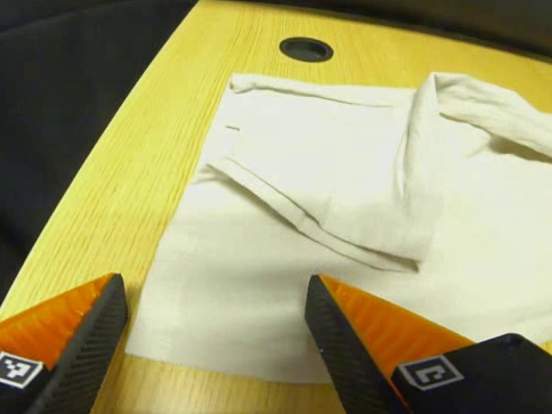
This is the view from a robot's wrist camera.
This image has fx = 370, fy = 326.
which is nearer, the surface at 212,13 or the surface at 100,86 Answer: The surface at 212,13
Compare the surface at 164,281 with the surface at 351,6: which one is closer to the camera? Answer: The surface at 164,281
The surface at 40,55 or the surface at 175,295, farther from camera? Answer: The surface at 40,55
